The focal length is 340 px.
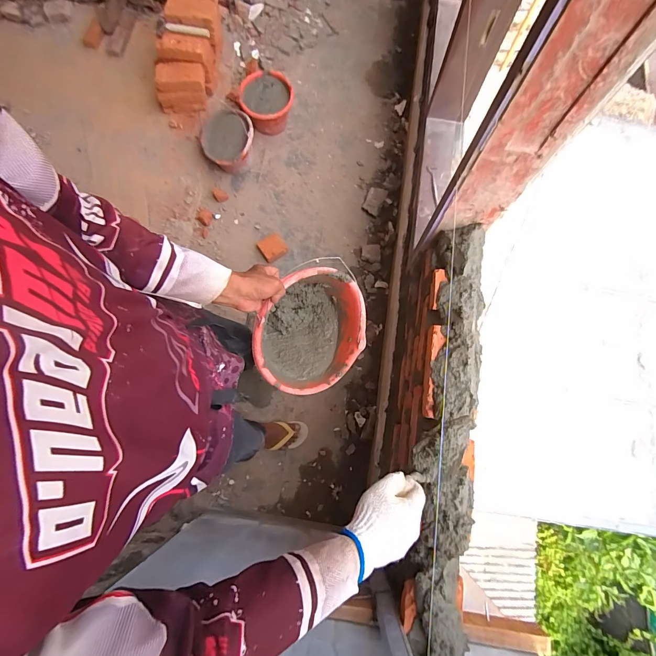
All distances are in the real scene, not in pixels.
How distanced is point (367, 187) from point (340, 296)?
1.096m

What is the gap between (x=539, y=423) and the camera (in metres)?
2.402

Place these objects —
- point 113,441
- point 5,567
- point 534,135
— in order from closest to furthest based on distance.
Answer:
point 5,567
point 113,441
point 534,135

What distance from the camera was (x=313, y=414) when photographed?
1.400 meters

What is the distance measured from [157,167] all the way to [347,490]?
1.688m

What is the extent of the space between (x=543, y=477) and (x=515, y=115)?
247.6 centimetres

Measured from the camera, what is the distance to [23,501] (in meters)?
0.181

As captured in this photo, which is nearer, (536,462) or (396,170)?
(396,170)

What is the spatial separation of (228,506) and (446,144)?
1.505 m

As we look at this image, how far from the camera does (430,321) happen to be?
2.644 feet

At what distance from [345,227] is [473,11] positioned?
2.871 ft

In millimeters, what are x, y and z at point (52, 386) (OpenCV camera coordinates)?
(-168, 36, 207)

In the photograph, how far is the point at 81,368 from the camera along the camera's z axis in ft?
0.755

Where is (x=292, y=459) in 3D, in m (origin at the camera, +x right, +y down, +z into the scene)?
(-0.145, 0.531, 1.376)

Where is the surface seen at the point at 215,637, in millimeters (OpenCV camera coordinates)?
(-106, 292, 320)

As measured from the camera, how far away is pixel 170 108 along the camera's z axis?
5.600 ft

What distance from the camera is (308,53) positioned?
1.917 meters

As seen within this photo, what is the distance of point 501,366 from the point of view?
8.467ft

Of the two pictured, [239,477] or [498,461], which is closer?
[239,477]

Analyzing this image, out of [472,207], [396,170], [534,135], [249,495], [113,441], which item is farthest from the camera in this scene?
[396,170]

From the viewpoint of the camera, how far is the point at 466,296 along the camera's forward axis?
0.719 metres

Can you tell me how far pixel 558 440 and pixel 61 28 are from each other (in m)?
3.975

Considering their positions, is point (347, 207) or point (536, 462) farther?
point (536, 462)
